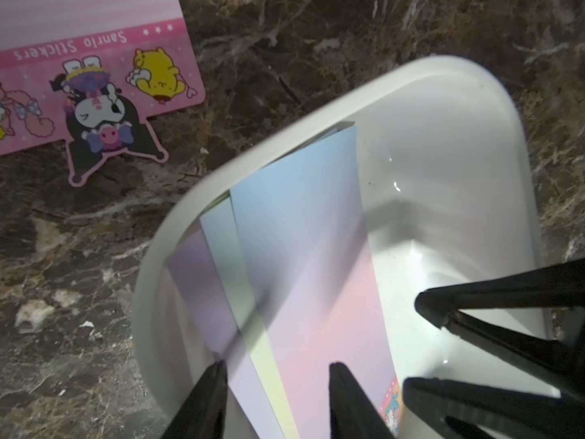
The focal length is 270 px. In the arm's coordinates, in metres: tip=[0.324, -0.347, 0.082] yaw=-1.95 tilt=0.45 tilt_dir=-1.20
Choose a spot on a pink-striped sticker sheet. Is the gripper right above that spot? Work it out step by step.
Pink-striped sticker sheet: at (65, 61)
Where the gripper would land: (234, 295)
Offset right in the picture ≈ -0.068 m
Offset up in the picture ≈ 0.108 m
Picture right, in the arm's axes = (cos(yaw), sin(yaw)) = (cos(-1.95), sin(-1.95)) = (-0.370, -0.929)
Picture up, in the arm's axes = (-sin(yaw), cos(yaw)) = (0.929, -0.370)
Move = offset right * picture right + offset up * picture up = -0.068 * (-0.370, -0.929) + 0.108 * (0.929, -0.370) = (0.125, 0.023) m
Target = tip + move = (0.324, -0.347) + (0.125, 0.023) = (0.449, -0.324) m
Length of the move = sqrt(0.125^2 + 0.023^2) = 0.127 m
Lined up (within 0.02 m)? 0.127 >= 0.02, so no
